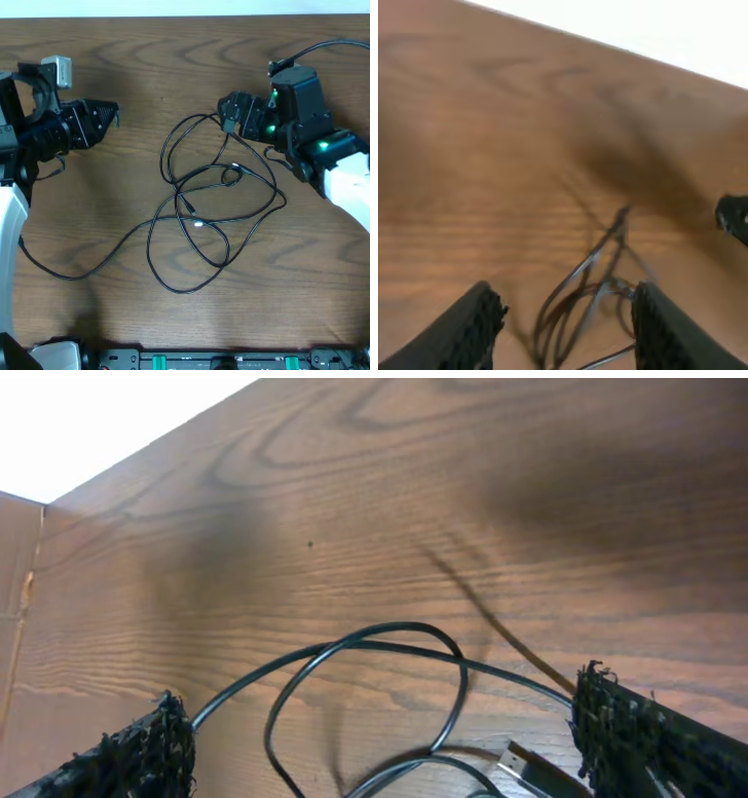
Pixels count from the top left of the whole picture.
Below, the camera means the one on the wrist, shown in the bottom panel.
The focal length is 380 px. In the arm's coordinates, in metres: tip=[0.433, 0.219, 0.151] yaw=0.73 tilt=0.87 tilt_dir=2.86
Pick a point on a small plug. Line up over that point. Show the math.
Small plug: at (538, 769)
Going straight down, the gripper lands at: (512, 707)
Error right in the image ~ 0.011 m
Error up in the image ~ -0.033 m
Image right, in the arm's axes = (cos(yaw), sin(yaw)) = (cos(0.73), sin(0.73)) = (0.745, 0.667)
Image up, in the arm's axes = (-sin(yaw), cos(yaw)) = (-0.667, 0.745)
Move = error right * image right + error up * image up = 0.011 * (0.745, 0.667) + (-0.033) * (-0.667, 0.745) = (0.030, -0.017) m
Target = tip + move = (0.433, 0.219) + (0.030, -0.017) = (0.463, 0.202) m
Length of the move = sqrt(0.030**2 + (-0.017)**2) = 0.034 m
Lined up already (within 0.02 m)? 0.034 >= 0.02, so no
